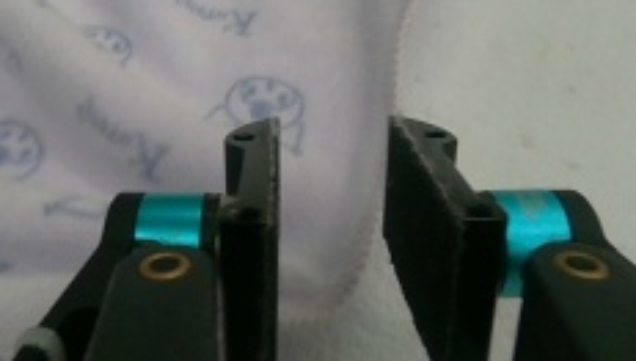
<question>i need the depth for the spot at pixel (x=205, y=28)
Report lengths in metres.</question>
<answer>0.166 metres.</answer>
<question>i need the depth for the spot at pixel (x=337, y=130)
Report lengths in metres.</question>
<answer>0.141 metres.</answer>
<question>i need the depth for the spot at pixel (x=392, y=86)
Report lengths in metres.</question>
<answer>0.145 metres.</answer>
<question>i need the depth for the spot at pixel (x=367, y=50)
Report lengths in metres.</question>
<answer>0.158 metres.</answer>
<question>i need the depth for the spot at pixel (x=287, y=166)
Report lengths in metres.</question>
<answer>0.135 metres.</answer>
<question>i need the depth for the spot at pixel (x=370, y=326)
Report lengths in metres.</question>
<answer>0.127 metres.</answer>
